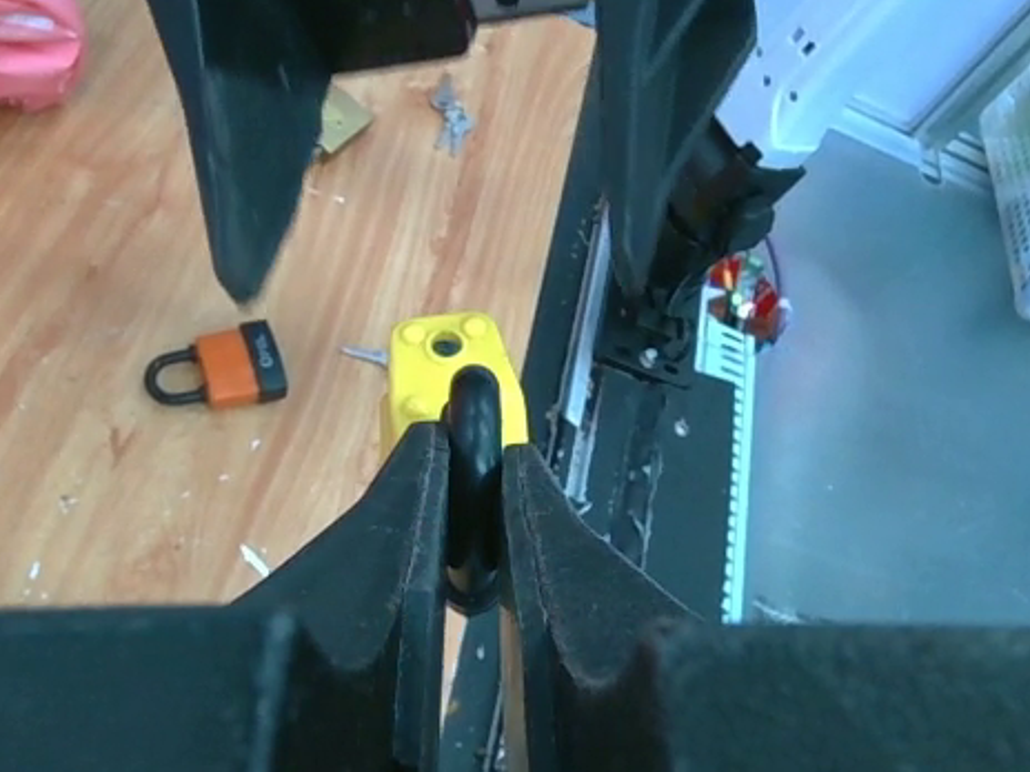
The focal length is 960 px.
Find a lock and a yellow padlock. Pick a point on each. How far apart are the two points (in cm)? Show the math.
Lock: at (236, 360), depth ≈ 52.4 cm
Yellow padlock: at (445, 342), depth ≈ 19.3 cm
Offset across the image ≈ 12.6 cm
Depth offset = 52.4 − 19.3 = 33.1 cm
Total distance = √(offset across the image² + depth offset²) = √(12.6² + 33.1²) = 35.4 cm
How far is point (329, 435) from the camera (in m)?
0.542
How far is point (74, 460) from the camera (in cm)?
48.7
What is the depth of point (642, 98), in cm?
17.1
